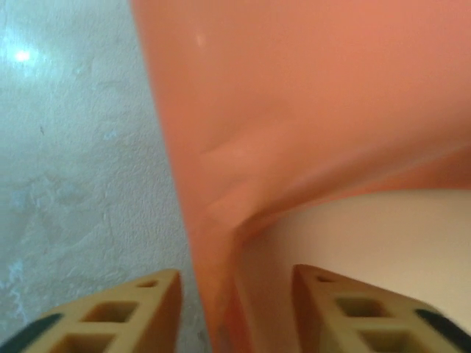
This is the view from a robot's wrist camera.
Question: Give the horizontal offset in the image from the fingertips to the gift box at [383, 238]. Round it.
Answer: From here, 6 cm right.

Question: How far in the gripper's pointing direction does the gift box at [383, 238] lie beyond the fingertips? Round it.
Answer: Roughly 2 cm.

